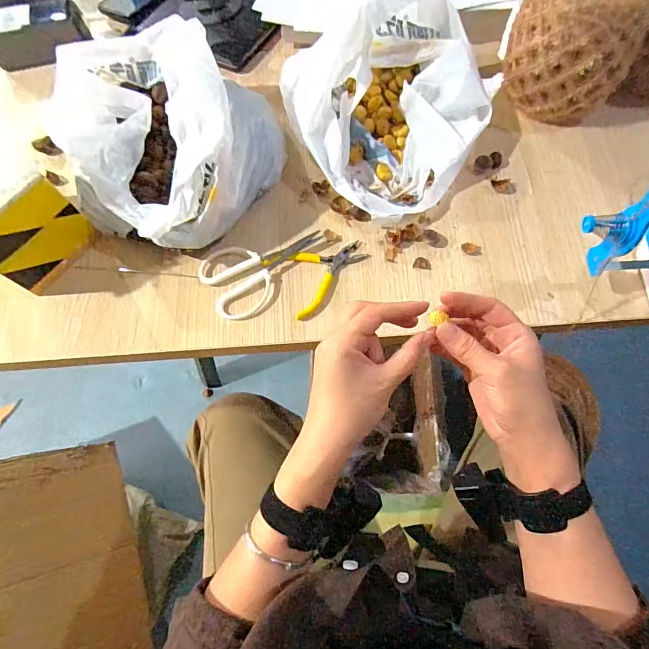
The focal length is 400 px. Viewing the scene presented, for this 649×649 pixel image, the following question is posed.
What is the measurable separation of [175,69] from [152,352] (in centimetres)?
31.3

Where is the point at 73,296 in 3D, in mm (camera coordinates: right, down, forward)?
(-285, -29, 502)

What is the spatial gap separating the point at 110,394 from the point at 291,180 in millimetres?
1048

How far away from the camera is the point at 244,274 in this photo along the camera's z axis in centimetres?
48.2

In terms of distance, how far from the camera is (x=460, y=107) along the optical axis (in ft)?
1.662

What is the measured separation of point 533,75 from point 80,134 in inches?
20.75

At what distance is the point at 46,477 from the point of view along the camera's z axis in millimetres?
814

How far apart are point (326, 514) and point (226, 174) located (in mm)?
352

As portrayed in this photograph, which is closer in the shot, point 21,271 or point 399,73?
point 21,271

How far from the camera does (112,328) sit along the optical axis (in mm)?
478

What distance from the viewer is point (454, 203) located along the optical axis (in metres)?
0.496

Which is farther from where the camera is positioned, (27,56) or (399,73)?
(27,56)

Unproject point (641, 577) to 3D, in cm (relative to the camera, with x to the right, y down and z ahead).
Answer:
(45.1, 36.0, 50.1)

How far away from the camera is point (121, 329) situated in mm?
477

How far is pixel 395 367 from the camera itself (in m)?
0.316

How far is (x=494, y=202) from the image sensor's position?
49.0 centimetres

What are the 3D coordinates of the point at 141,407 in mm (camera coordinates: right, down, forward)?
(-539, 255, 1259)

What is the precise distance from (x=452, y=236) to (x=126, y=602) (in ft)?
2.940

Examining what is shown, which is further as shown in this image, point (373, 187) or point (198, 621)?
point (373, 187)

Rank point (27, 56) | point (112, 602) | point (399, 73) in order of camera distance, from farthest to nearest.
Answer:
point (112, 602), point (27, 56), point (399, 73)

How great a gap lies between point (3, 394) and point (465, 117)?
150.6 centimetres

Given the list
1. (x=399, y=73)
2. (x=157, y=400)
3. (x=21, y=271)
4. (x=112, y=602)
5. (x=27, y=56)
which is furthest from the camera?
(x=157, y=400)

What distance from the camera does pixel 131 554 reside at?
0.822 metres
